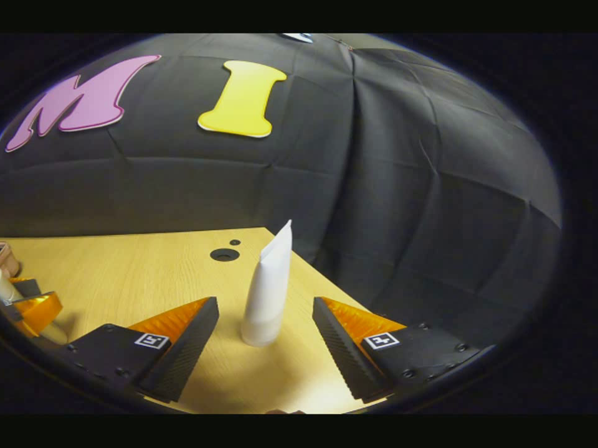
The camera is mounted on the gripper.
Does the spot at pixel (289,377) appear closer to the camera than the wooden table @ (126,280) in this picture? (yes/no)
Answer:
yes
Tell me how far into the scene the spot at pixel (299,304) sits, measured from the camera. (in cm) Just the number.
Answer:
25.2
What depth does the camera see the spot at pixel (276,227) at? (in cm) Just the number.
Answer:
52.1
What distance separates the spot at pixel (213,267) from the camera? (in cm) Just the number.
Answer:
29.7
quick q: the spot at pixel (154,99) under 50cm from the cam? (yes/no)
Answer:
yes
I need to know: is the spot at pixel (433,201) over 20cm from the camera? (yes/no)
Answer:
yes
